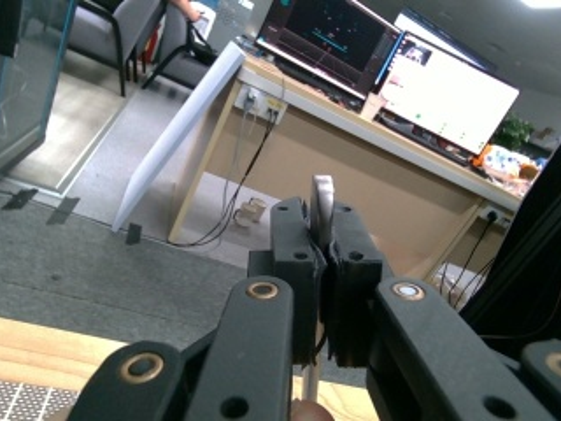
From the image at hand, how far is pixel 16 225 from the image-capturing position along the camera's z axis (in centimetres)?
119.0

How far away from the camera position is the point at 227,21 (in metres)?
3.519

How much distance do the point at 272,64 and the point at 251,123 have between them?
0.430m

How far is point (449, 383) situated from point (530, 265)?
146.9cm

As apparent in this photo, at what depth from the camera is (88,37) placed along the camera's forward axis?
98.99 inches

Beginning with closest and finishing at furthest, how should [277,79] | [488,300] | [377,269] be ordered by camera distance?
[377,269]
[277,79]
[488,300]

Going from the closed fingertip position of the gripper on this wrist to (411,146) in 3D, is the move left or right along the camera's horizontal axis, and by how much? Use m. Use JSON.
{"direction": "right", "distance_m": 0.505}

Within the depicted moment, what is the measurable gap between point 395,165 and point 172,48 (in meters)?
2.511

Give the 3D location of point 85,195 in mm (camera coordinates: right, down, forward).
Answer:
(-779, -59, 1502)

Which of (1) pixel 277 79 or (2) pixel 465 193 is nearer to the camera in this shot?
(1) pixel 277 79

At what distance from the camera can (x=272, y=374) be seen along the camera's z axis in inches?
2.04

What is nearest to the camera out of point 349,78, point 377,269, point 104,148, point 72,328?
point 377,269

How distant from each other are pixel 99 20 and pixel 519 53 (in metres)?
4.337

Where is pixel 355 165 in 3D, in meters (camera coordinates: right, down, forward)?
(0.288, -0.173, 1.479)

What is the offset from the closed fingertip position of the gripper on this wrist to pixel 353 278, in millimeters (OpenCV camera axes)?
(7, 7, -35)

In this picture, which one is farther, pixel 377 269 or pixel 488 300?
pixel 488 300

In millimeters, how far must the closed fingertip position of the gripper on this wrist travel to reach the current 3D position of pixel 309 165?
1344

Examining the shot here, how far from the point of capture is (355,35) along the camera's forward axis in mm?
1677

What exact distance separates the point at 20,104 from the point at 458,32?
14.824 feet

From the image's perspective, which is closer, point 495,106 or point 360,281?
point 360,281

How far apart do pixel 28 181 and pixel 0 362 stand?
4.878 feet

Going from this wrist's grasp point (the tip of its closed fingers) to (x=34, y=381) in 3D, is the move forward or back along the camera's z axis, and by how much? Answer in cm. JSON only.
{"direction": "forward", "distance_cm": 6.4}

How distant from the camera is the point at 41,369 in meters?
0.184

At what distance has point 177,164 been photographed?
7.073 ft

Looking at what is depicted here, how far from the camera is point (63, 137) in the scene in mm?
1836

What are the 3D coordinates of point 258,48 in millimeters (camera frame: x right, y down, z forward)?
(-92, -675, 1579)

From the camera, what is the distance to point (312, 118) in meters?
1.352
